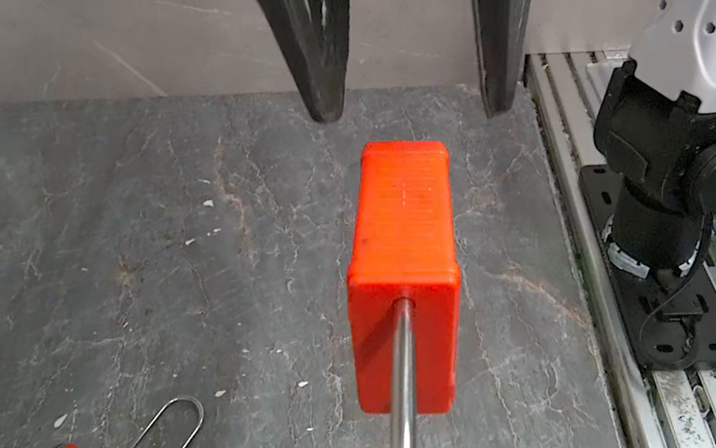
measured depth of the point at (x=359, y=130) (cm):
60.1
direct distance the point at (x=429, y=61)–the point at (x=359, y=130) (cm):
16.1
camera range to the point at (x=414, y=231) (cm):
11.0
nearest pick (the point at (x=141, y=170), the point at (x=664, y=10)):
point at (x=664, y=10)
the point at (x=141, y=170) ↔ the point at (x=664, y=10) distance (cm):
48.7
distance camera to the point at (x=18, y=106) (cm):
70.6
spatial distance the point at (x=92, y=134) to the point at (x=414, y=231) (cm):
62.1
